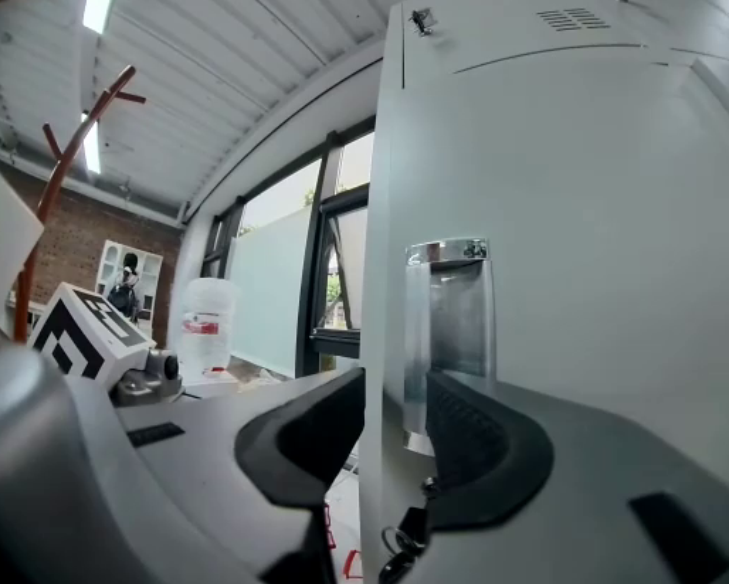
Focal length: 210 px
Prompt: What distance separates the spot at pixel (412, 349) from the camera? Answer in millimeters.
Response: Estimated at 124 mm.

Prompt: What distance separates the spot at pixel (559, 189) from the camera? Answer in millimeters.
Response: Estimated at 80 mm.

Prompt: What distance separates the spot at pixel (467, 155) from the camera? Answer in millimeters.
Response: Estimated at 115 mm.

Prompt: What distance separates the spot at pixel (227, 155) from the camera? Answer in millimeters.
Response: Estimated at 1957 mm.

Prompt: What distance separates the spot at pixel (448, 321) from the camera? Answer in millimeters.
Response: Estimated at 113 mm.

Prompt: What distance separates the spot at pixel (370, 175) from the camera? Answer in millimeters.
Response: Estimated at 165 mm.

